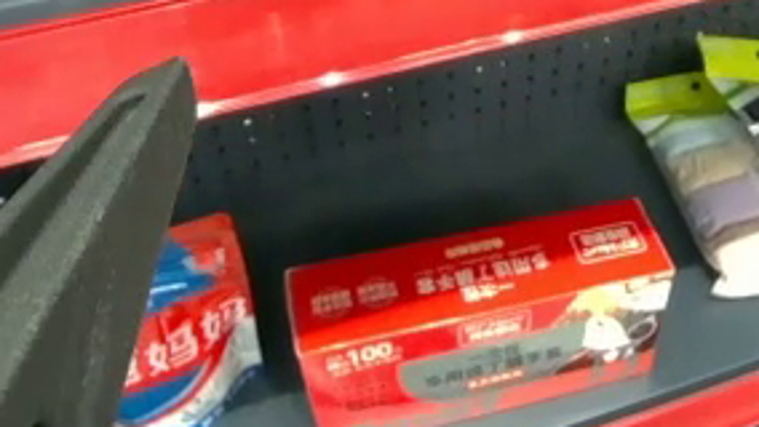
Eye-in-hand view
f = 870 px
How long is the red box at pixel (477, 318), measured along its longest visible side (inches)? A rough figure will do.
around 9 inches
Checking: how far is the red box at pixel (477, 318) from my camera right now (inches)? A rough figure will do.
Looks like 20 inches.
